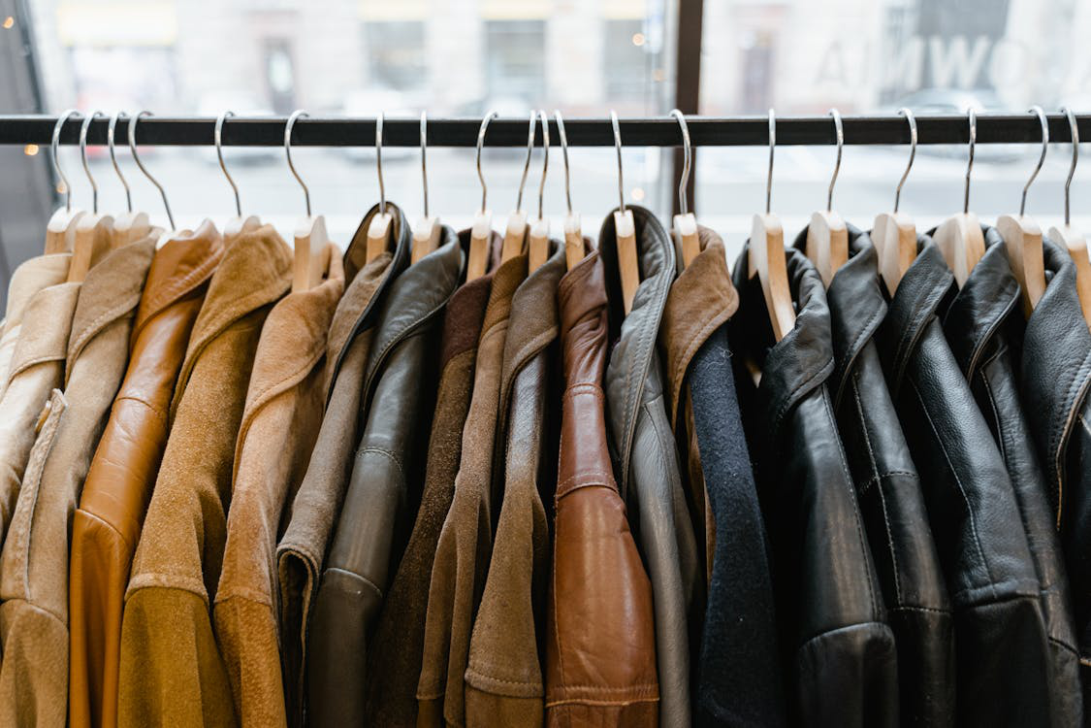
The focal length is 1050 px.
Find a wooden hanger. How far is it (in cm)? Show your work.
Pixel: (770, 257)
Edges: (770, 110), (777, 339)
Size in the image = √((777 − 770)² + (339 − 110)²) = 229 px
Actual size ≈ 16.5 cm
Distance from the camera = focal length × actual size / size in the image = 1050 × 16.5 / 229 = 75.7 cm
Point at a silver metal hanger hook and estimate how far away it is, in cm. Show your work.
Pixel: (1074, 155)
Edges: (1067, 226), (1072, 111)
Size in the image = √((1072 − 1067)² + (226 − 111)²) = 115 px
Actual size ≈ 8.2 cm
Distance from the camera = focal length × actual size / size in the image = 1050 × 8.2 / 115 = 74.9 cm
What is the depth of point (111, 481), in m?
0.646
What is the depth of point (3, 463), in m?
0.655
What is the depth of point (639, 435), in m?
0.657
